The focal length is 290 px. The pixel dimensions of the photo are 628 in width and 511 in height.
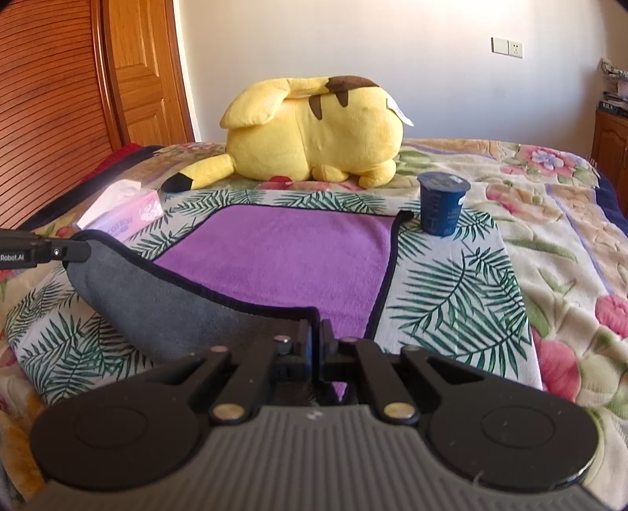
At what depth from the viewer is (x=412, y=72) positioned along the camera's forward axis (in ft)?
3.811

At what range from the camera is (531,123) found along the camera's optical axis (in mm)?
1051

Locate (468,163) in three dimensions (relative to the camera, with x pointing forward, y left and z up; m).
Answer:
(0.590, -0.357, 0.223)

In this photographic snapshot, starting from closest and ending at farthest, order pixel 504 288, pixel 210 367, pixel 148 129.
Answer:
pixel 210 367, pixel 504 288, pixel 148 129

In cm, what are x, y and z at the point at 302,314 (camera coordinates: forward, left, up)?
(15.2, 0.7, -2.9)

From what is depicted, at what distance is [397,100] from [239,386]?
5.019 ft

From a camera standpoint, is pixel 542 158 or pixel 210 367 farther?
pixel 542 158

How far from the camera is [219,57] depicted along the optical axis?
138.5 centimetres

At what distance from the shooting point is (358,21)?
1078 mm

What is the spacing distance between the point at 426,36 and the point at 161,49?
150.7 cm

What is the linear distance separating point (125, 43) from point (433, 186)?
173.9cm

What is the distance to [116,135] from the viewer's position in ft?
2.440

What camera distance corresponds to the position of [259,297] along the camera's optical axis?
26.9 cm

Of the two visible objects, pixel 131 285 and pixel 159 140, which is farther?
pixel 159 140

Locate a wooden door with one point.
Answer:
(79, 98)

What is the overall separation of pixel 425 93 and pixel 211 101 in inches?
50.50

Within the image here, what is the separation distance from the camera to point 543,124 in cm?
101.8

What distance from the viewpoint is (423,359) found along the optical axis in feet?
0.253
